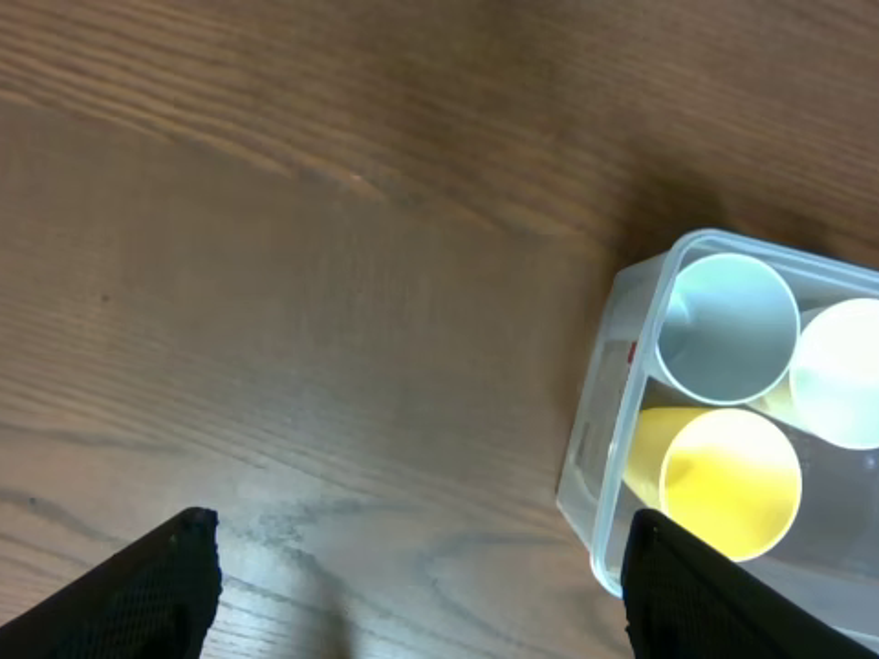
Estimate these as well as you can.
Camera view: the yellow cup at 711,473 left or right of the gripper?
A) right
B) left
A) right
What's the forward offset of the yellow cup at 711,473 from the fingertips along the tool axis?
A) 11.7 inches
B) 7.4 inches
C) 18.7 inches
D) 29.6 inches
B) 7.4 inches
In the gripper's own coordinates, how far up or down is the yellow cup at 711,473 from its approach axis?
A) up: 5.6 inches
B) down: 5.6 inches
B) down: 5.6 inches
